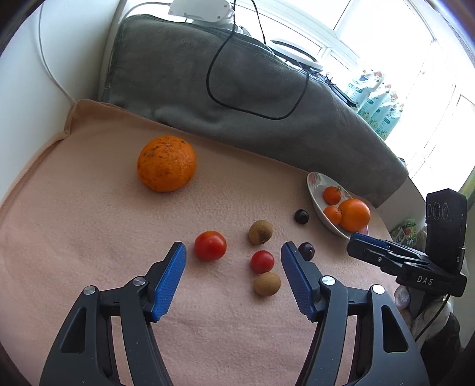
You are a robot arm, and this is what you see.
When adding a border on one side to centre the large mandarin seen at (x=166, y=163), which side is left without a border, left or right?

right

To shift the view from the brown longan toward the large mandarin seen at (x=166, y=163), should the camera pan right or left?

left

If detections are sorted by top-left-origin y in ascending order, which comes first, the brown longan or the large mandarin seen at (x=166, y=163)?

the large mandarin

